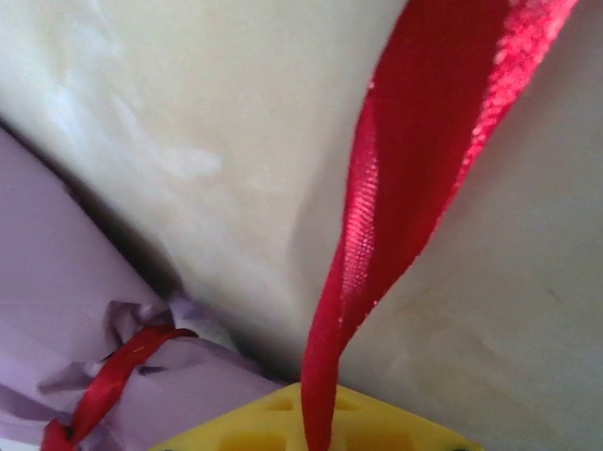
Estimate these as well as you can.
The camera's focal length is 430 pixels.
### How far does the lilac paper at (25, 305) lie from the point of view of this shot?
11.3 centimeters.

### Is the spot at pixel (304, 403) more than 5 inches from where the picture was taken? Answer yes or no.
No.

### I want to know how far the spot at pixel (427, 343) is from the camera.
Around 7.6 centimeters.

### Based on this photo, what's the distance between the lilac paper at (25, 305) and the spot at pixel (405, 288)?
About 10.1 centimeters, straight-line.

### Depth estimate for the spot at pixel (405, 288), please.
Roughly 6.9 centimeters from the viewpoint.

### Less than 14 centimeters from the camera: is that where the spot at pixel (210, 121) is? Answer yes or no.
Yes.

